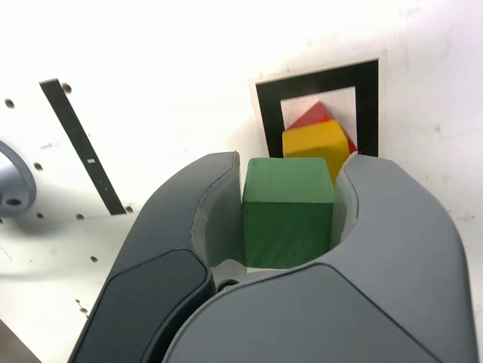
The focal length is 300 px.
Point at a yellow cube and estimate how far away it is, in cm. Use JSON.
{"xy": [322, 139], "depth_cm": 18.9}
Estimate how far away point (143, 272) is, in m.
0.071
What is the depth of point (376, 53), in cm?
22.5
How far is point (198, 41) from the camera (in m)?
0.234
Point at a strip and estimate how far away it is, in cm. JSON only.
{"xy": [53, 90], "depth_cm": 26.6}
